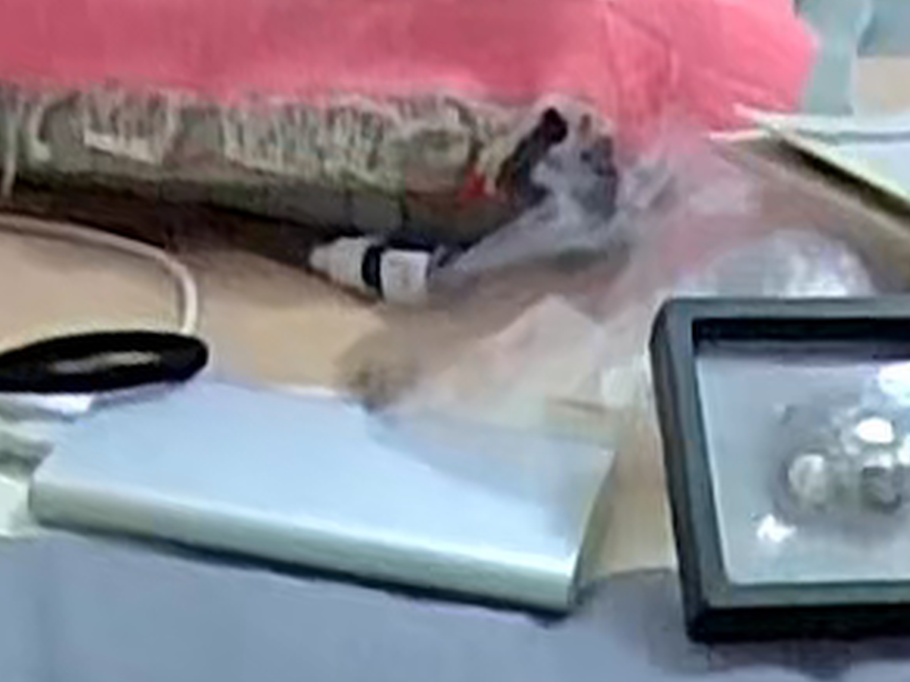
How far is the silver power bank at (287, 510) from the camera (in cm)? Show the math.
Endpoints: (51, 441), (594, 533)
Real size ~ 15.0 cm
Size in pixels = sqrt((594 - 51)**2 + (533 - 441)**2) = 551 px
Focal length ~ 1950 px
Depth = focal length * real size / size in pixels = 1950 * 15.0 / 551 = 53.1 cm
